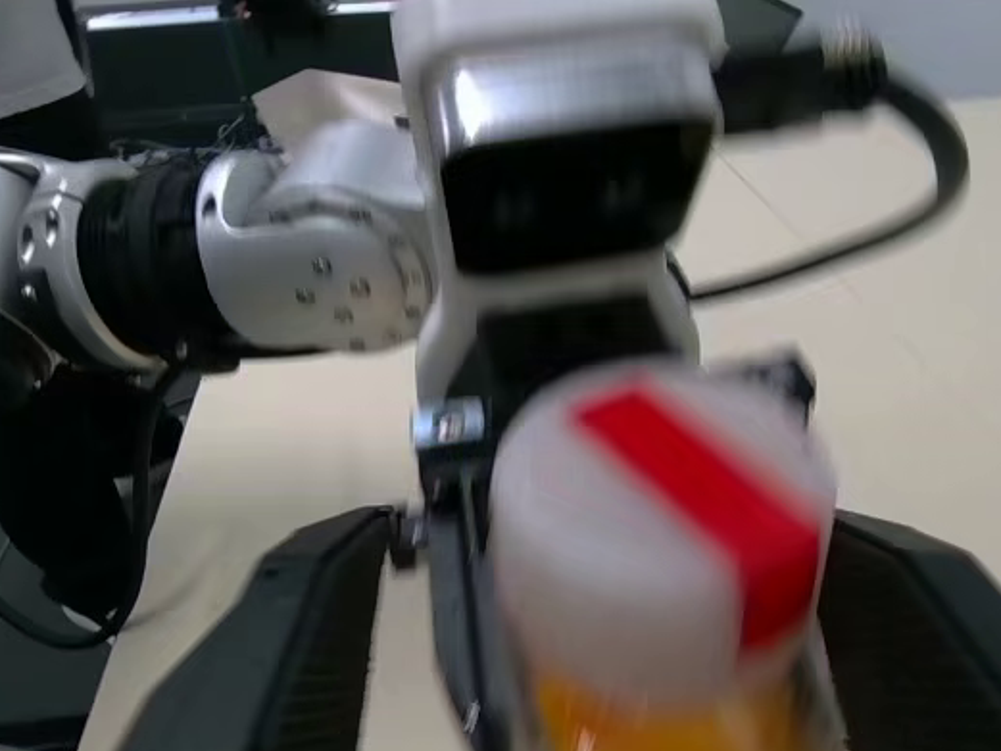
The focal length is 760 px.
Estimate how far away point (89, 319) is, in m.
0.239
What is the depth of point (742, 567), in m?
0.081
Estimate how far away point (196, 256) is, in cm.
22.8
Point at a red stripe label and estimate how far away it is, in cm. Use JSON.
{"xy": [765, 538], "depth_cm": 8.3}
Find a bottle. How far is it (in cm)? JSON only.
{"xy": [663, 494], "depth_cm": 8.7}
